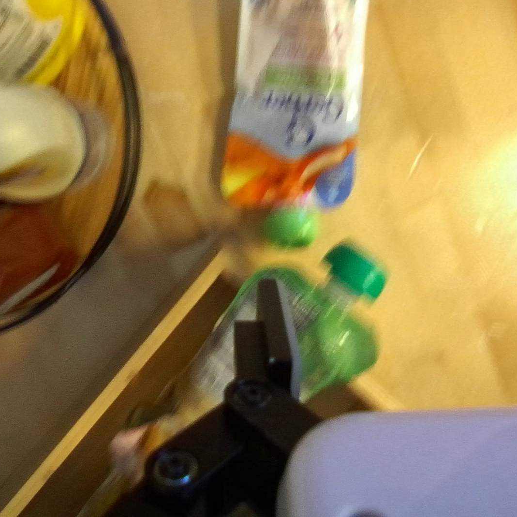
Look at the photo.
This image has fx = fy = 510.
**Range to the yellow bottle, in centimetres? Roughly is fine.**
Depth: 19 centimetres.

**What's the green cap @ (358, 273)'s width, in centimetres? Roughly is fine.**
Close to 2 centimetres.

**I need the length of the green cap @ (358, 273). Use centimetres. Roughly is fine.**
It's 3 centimetres long.

